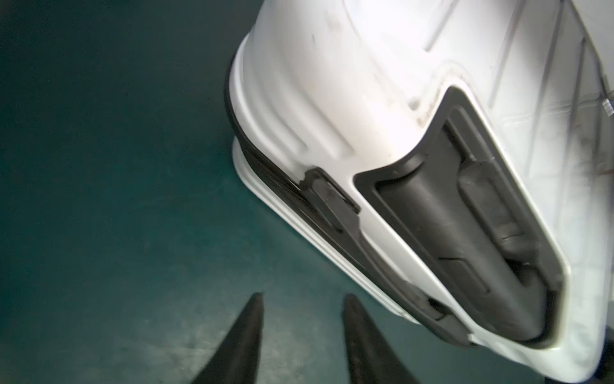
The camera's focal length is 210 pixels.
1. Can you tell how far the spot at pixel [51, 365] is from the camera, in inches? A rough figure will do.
Around 7 inches.
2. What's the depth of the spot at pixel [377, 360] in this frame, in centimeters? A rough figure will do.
It's 6 centimeters away.
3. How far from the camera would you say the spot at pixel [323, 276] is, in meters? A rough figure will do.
Somewhere near 0.31 meters.
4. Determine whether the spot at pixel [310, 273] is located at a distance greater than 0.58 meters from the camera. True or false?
false
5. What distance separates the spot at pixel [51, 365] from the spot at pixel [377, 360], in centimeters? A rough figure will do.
approx 28 centimeters
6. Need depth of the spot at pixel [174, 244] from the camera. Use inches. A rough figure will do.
Its depth is about 9 inches.
